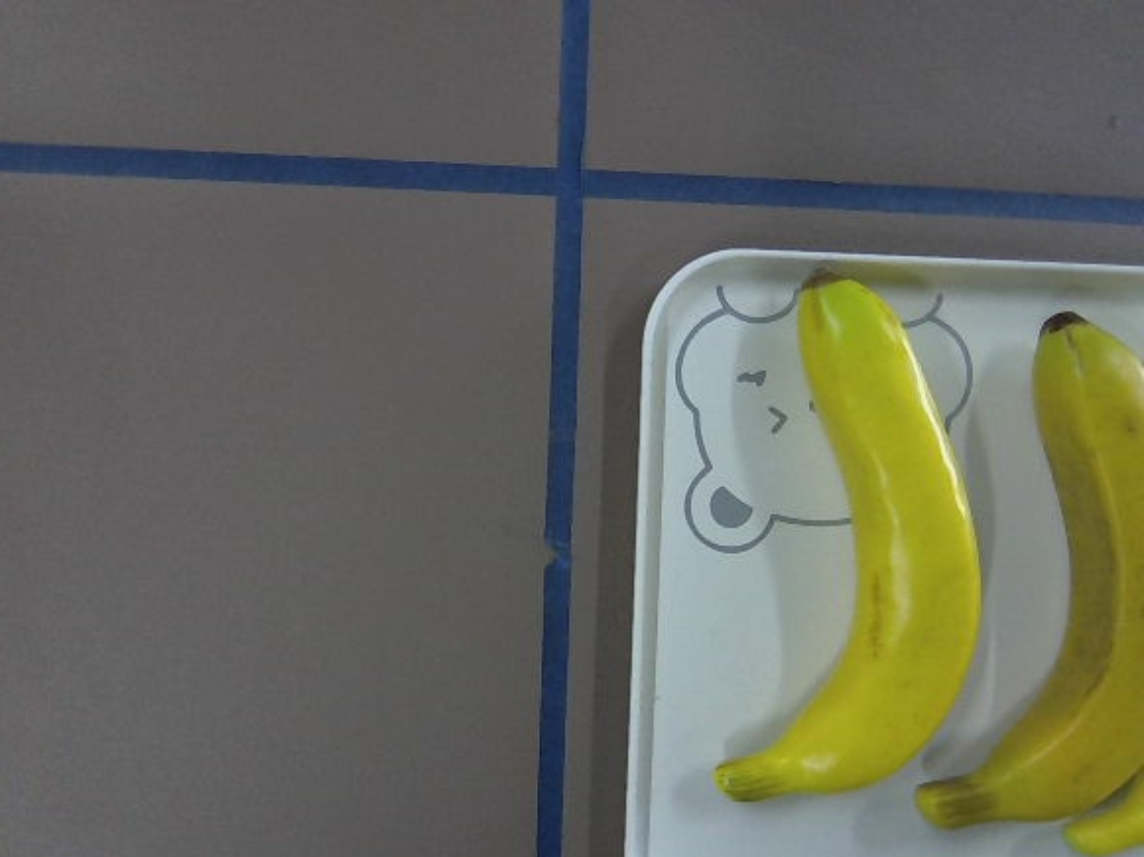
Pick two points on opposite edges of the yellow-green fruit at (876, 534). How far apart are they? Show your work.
Real size: about 16.0 cm
Opposite edges: (830, 791), (910, 347)
Size in pixels = sqrt((910 - 830)^2 + (791 - 347)^2) = 451 px
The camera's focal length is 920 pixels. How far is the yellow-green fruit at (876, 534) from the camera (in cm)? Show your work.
Distance from the camera = focal length * real size / size in pixels = 920 * 16.0 / 451 = 32.6 cm
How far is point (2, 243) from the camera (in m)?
0.321
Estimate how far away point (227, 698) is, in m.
0.338
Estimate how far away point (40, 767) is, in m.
0.335
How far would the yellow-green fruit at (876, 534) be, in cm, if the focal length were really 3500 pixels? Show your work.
Distance from the camera = focal length * real size / size in pixels = 3500 * 16.0 / 451 = 124.2 cm
